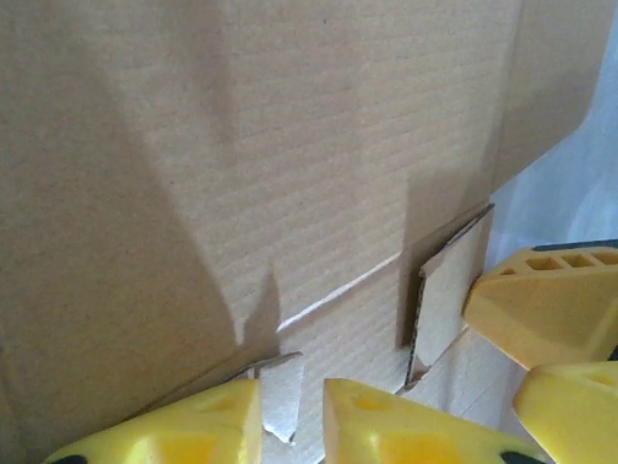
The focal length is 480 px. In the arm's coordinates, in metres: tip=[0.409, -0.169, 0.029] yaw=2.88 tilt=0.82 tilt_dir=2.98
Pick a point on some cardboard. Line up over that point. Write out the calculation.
Cardboard: pixel (190, 141)
Where the gripper would land: (269, 391)
Offset right in the picture: about -0.013 m
Offset up in the picture: about 0.052 m
Picture right, in the arm's axes = (cos(yaw), sin(yaw)) = (cos(2.88), sin(2.88)) = (-0.966, 0.259)
Picture up, in the arm's axes = (-sin(yaw), cos(yaw)) = (-0.259, -0.966)
Move = offset right * picture right + offset up * picture up = -0.013 * (-0.966, 0.259) + 0.052 * (-0.259, -0.966) = (-0.001, -0.054) m
New position = tip + move = (0.409, -0.169) + (-0.001, -0.054) = (0.408, -0.223) m
Distance to move = sqrt((-0.001)^2 + (-0.054)^2) = 0.054 m
Lined up to begin with (within 0.02 m)? 0.054 >= 0.02, so no
